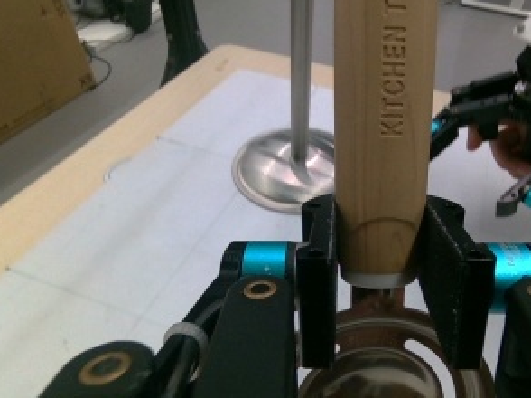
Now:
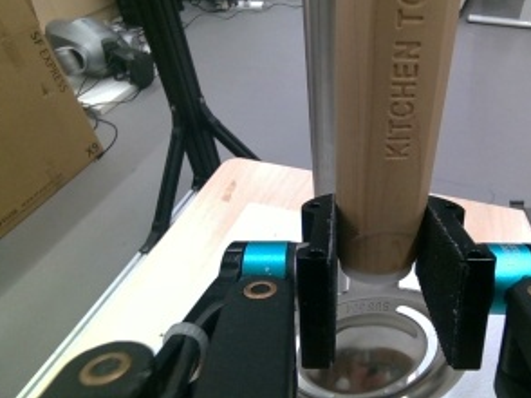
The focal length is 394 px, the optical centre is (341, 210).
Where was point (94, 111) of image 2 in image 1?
[89, 47]
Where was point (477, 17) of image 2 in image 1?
[470, 1]
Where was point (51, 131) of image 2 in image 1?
[47, 53]
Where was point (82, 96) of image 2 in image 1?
[77, 31]
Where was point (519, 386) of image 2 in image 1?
on the gripper
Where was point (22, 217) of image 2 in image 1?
[12, 134]
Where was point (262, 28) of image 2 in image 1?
out of view
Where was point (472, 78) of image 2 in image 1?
[458, 54]
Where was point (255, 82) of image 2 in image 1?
[250, 37]
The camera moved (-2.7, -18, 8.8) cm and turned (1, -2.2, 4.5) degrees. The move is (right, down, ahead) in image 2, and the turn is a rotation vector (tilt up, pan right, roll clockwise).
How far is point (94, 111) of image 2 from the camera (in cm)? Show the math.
Same point in image 1: (89, 47)
Lens distortion: small
Without the rotation = (89, 47) rotated by (-1, 2.2, -4.5) degrees = (100, 78)
Shift in y = 78 − 111 = -33 px
Pixels from centre = 78 − 210 = -132 px
Depth = (focal length × move down − pixels from centre × move ahead) ÷ shift = (394 × (-18) − (-132) × 8.8) ÷ (-33) = (-7092 − (-1161.6)) ÷ (-33) = -5930.4 ÷ (-33) = 179.7 cm
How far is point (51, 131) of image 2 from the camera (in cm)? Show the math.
Same point in image 1: (47, 53)
Lens distortion: small
Without the rotation = (47, 53) rotated by (-1, 2.2, -4.5) degrees = (61, 87)
Shift in y = 87 − 131 = -44 px
Pixels from centre = 87 − 210 = -123 px
Depth = (focal length × move down − pixels from centre × move ahead) ÷ shift = (394 × (-18) − (-123) × 8.8) ÷ (-44) = (-7092 − (-1082.4)) ÷ (-44) = -6009.6 ÷ (-44) = 136.6 cm
